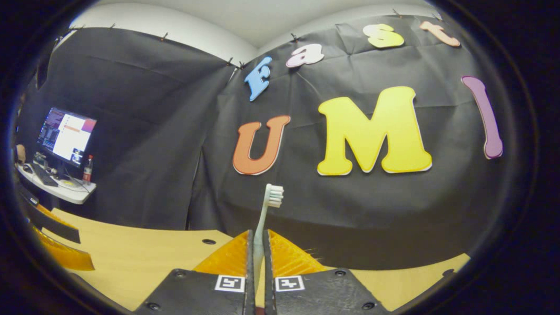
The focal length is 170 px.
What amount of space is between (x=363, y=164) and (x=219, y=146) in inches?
30.24

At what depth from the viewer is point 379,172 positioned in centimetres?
41.9

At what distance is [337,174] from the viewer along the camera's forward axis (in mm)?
501

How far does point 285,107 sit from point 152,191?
2.820 feet

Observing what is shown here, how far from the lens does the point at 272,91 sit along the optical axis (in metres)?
0.915

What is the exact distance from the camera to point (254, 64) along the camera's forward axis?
1.226 meters

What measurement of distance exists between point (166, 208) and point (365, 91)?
112.3 cm

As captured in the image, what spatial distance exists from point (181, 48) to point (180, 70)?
1.029 ft

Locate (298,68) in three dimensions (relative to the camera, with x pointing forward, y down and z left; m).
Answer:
(0.841, -0.577, -0.120)

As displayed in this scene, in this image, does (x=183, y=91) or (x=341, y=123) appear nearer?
(x=341, y=123)

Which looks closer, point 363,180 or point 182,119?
point 363,180

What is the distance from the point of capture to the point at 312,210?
19.43 inches

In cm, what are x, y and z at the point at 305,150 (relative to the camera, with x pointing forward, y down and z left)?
(61.6, -2.7, -9.5)

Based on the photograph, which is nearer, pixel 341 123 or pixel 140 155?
pixel 341 123

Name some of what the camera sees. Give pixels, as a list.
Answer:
- side table [62, 187]
- bottle [88, 168]
- monitor [67, 135]

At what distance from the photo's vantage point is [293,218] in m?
0.516

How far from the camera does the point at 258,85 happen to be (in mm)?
1041

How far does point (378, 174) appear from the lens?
418 millimetres
